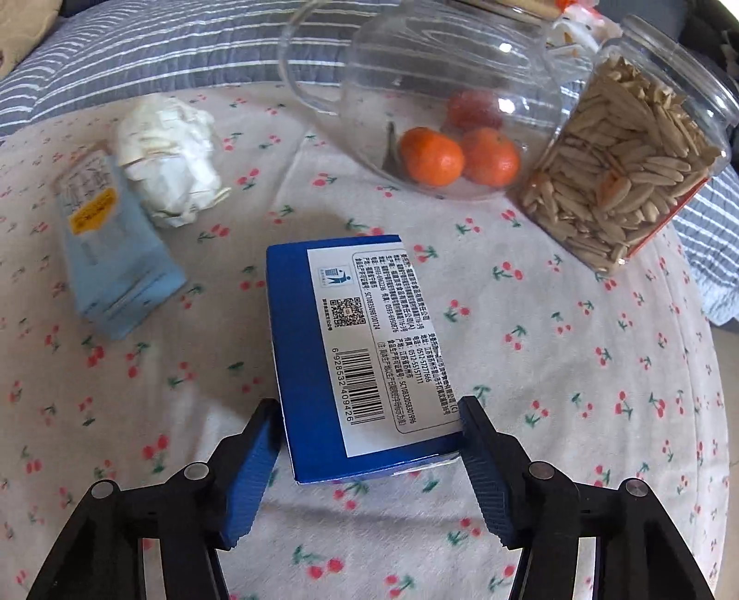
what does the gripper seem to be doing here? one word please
grasping
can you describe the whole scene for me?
a black two-fingered gripper is around a blue box with a white label, on a table covered with a cherry-print cloth. a pale blue carton and a crumpled white wad sit to the left, and at the back there's a clear glass pitcher with orange fruit in it next to a jar of seeds. striped blue and white fabric shows behind the table.
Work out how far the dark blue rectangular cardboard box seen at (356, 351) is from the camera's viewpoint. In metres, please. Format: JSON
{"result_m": 0.106}
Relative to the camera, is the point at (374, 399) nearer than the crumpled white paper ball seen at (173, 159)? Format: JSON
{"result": true}
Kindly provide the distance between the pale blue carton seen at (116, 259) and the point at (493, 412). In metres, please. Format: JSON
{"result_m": 0.172}
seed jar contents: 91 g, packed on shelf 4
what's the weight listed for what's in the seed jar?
91 g
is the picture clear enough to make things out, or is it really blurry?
mostly clear, a bit soft
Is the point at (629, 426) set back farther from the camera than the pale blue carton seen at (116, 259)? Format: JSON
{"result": true}
